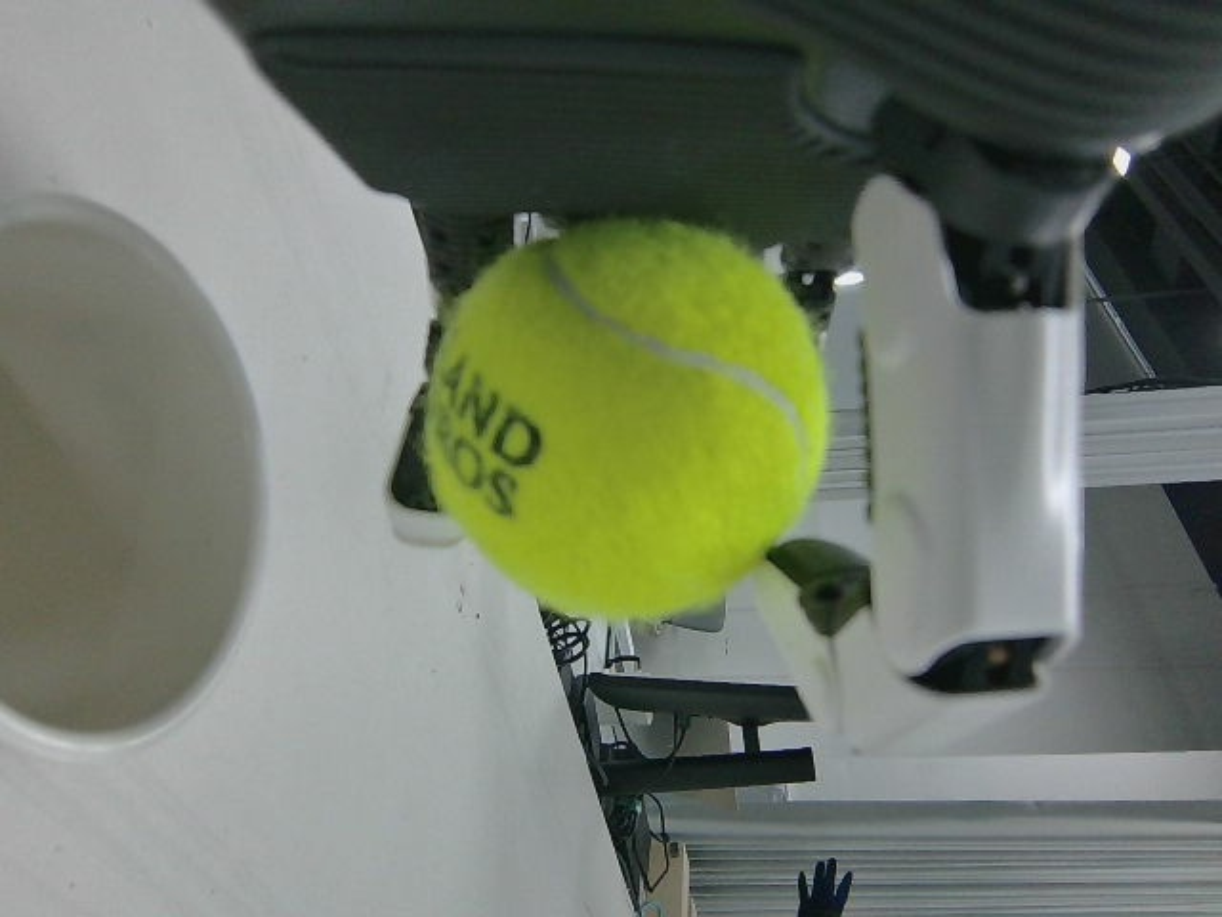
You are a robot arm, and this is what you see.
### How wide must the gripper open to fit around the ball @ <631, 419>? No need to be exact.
0.05 m

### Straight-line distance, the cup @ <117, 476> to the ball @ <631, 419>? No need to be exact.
0.15 m

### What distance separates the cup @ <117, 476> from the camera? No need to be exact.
0.20 m

